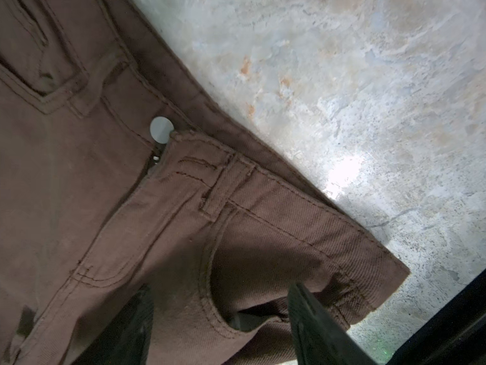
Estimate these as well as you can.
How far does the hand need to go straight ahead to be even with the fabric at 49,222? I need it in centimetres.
roughly 8.4 centimetres
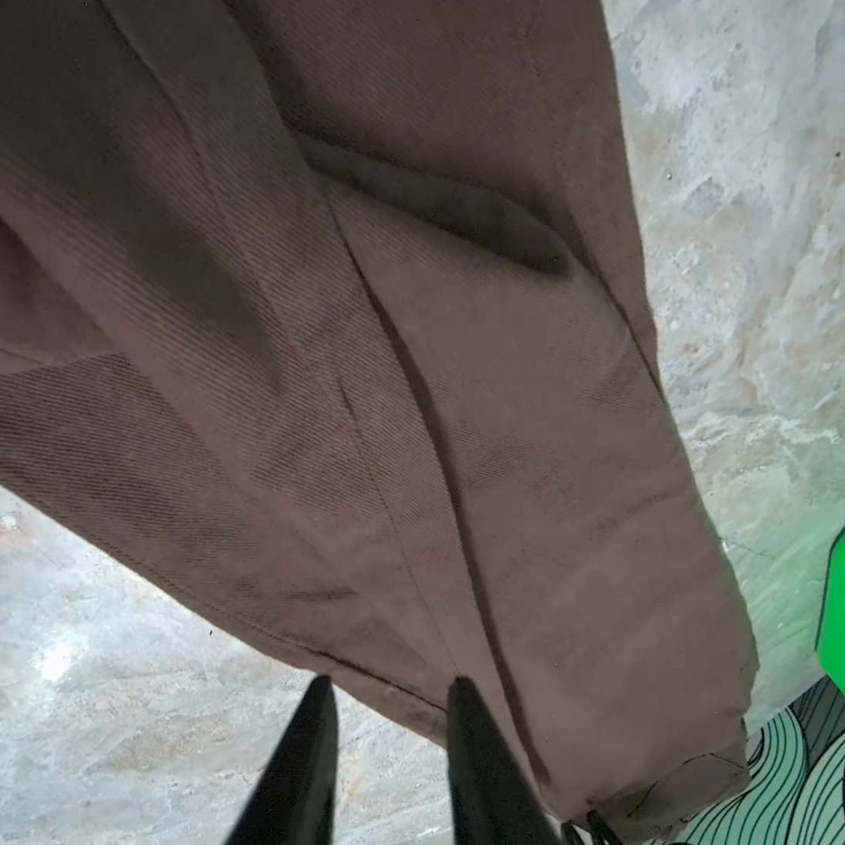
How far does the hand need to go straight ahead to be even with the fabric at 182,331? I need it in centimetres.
roughly 6.3 centimetres
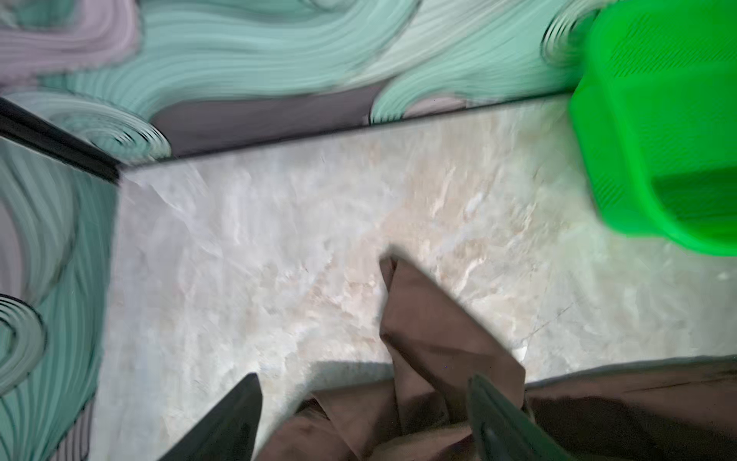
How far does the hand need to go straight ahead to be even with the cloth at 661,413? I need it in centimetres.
roughly 10.0 centimetres
